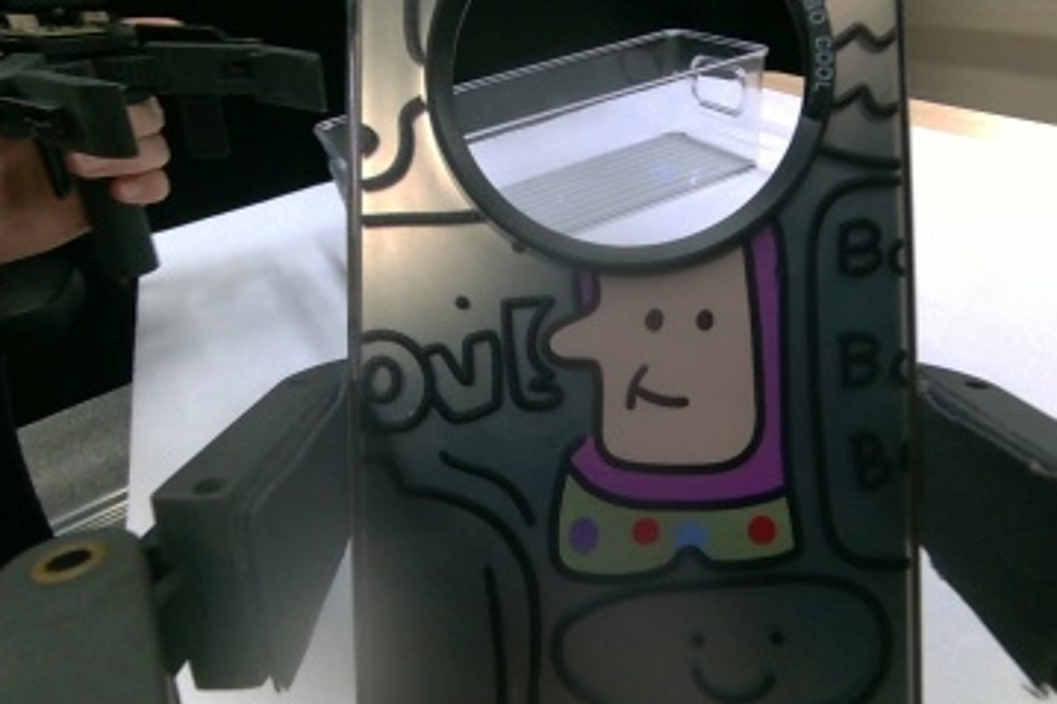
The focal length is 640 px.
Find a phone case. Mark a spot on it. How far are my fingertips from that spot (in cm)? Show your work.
Where the fingertips would meet: at (618, 390), depth ≈ 11.2 cm
Phone case: at (631, 257), depth ≈ 7.6 cm
Forward = object depth − fingertip depth = 7.6 − 11.2 = -3.6 cm
Right of the fingertips ≈ -0.1 cm
Down from the fingertips ≈ -1.8 cm
Straight-line distance = √(forward² + right² + down²) = √((-3.6)² + (-0.1)² + (-1.8)²) = 4.0 cm
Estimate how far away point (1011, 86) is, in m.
1.349
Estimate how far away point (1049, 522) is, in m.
0.064
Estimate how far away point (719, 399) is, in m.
0.075
